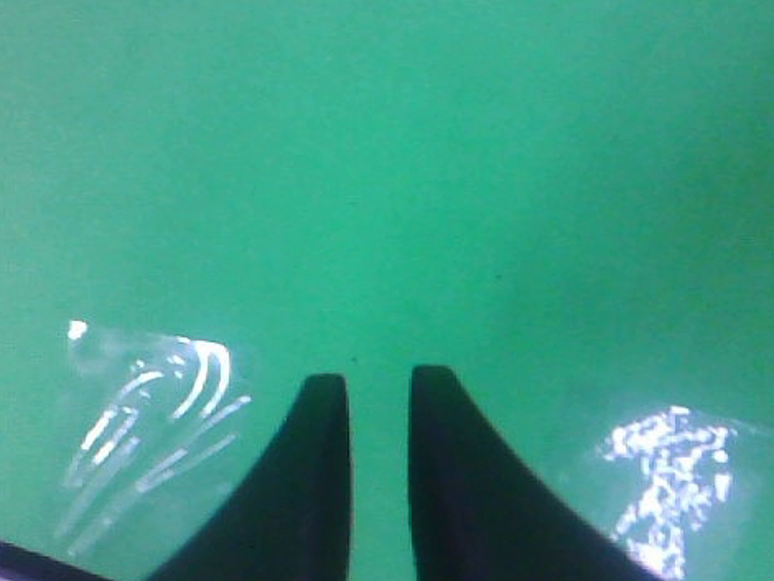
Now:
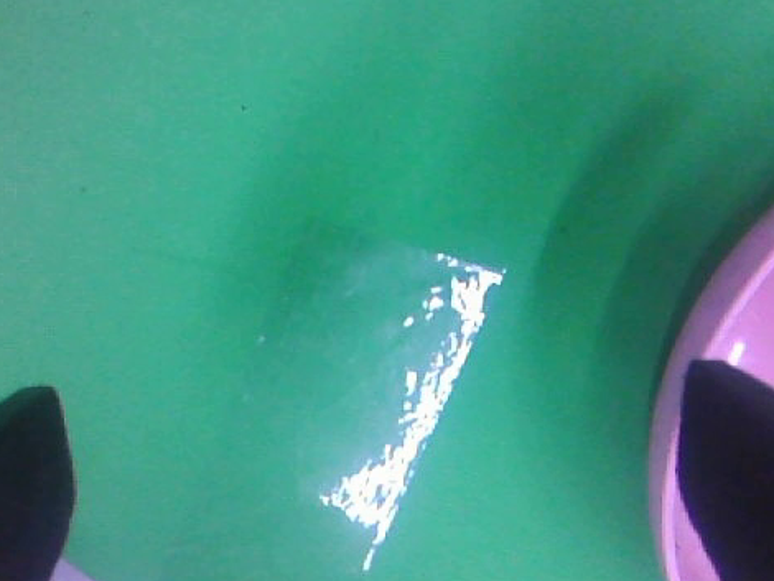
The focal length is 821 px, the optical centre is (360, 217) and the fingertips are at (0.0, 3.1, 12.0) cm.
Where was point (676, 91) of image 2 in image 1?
out of view
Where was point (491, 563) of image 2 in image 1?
out of view
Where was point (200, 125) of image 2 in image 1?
[457, 295]
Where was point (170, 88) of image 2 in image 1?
[428, 263]
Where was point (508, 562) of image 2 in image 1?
out of view
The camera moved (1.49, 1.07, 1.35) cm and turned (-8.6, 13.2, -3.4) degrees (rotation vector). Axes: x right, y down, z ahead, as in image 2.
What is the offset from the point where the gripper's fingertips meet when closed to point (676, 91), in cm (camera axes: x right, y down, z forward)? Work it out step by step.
Match in image 1: out of view, so can't triangulate
Depth by eye ≈ 21.7 cm
Right of the camera = (x - centre x) × depth / focal length = (676 - 360) × 21.7 / 821 = 8.4 cm
Down from the camera = (y - centre y) × depth / focal length = (91 - 217) × 21.7 / 821 = -3.3 cm
From the fingertips = (right, down, depth) - fingertips = (8.4, -3.3, 21.7) - (0.0, 3.1, 12.0) = (8.4, -6.4, 9.7) cm
If I closed now, would that point be between the fingertips? no
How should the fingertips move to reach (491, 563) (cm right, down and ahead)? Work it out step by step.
Match in image 1: out of view, so can't triangulate
Depth by eye ≈ 23.9 cm
Right of the camera = (x - centre x) × depth / focal length = (491 - 360) × 23.9 / 821 = 3.8 cm
Down from the camera = (y - centre y) × depth / focal length = (563 - 217) × 23.9 / 821 = 10.1 cm
From the fingertips = (right, down, depth) - fingertips = (3.8, 10.1, 23.9) - (0.0, 3.1, 12.0) = (3.8, 7.0, 11.9) cm
If I closed now, would that point be between the fingertips? no
